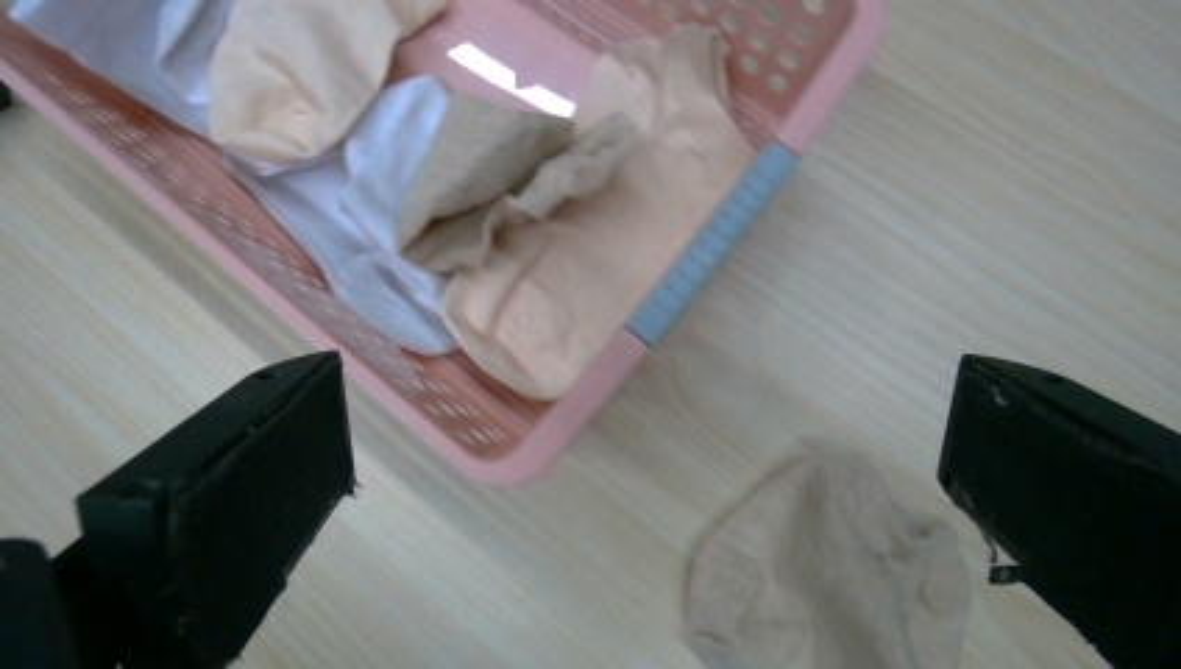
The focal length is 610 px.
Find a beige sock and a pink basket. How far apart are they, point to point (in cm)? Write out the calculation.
Beige sock: at (831, 575), depth ≈ 25.2 cm
Pink basket: at (800, 40), depth ≈ 23.8 cm
Difference across the image ≈ 21.7 cm
Depth difference = 25.2 - 23.8 = 1.4 cm
Distance = √(difference across the image² + depth difference²) = √(21.7² + 1.4²) = 21.7 cm
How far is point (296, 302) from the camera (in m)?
0.20
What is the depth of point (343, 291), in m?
0.26
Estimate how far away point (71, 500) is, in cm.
27.8
